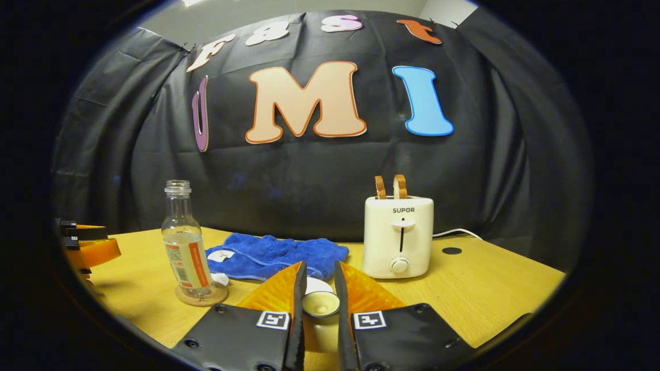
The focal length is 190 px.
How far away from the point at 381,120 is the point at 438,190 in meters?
0.290

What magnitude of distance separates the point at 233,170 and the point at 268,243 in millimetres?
308

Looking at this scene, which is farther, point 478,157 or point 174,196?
point 478,157

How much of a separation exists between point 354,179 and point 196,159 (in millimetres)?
611

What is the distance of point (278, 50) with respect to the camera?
1.714 feet

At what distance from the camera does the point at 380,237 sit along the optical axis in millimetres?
290

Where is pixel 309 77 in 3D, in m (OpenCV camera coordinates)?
(-0.066, -0.407, 0.502)

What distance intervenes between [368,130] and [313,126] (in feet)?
0.534

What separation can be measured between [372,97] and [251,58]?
55.1 centimetres

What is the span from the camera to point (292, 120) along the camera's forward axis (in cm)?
51.0

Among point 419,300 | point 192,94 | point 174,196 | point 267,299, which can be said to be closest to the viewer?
point 267,299

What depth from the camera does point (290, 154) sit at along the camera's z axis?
525 mm

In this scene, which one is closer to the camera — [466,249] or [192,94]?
[466,249]

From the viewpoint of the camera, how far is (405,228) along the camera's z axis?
10.78 inches

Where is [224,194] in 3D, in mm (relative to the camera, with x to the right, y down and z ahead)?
(-379, 38, 575)

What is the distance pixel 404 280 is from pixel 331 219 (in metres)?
0.308

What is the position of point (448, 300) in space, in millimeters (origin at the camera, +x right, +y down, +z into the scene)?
(184, 200, 178)

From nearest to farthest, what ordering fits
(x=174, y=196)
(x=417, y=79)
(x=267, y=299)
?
(x=267, y=299), (x=174, y=196), (x=417, y=79)

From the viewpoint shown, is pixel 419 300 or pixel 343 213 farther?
pixel 343 213

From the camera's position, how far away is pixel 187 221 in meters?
0.183

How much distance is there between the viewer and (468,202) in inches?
17.87

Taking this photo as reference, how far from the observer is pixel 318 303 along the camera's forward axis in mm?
95

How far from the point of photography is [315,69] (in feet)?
1.647
